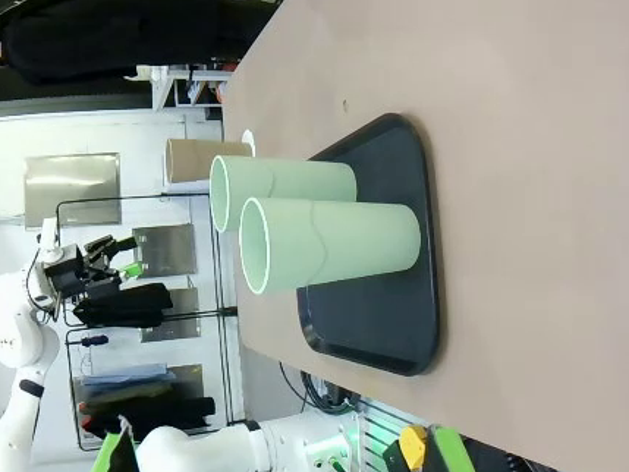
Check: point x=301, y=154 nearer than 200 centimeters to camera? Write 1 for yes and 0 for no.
1
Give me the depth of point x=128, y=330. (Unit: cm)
About 398.4 centimeters from the camera.
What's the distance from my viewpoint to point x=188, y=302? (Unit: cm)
419.2 centimeters.
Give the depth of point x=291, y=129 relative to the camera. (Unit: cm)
Estimated at 80.5 centimeters.
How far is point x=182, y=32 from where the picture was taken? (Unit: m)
I'd estimate 2.199 meters.
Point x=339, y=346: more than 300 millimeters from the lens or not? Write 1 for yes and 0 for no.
1
